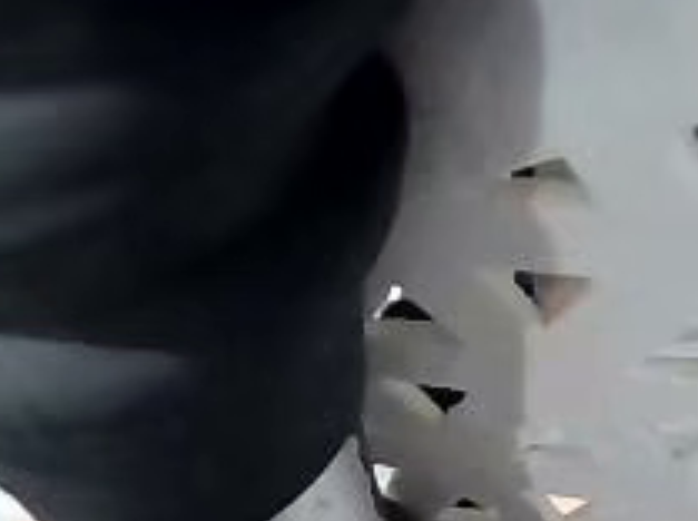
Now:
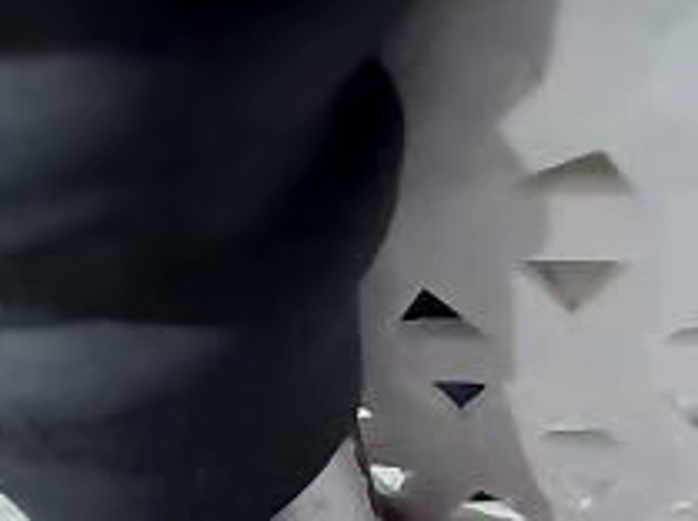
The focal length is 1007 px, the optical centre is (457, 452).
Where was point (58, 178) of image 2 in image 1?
on the gripper
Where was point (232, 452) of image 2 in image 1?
on the gripper
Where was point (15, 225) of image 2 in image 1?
on the gripper
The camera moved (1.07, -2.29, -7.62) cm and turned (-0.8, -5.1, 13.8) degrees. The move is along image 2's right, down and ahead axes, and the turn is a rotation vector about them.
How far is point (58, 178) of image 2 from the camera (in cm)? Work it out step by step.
Same point in image 1: it moves with the camera, so can't triangulate
Estimated depth ≈ 6.1 cm
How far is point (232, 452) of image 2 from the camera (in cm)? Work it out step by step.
Same point in image 1: it moves with the camera, so can't triangulate
Estimated depth ≈ 8.4 cm
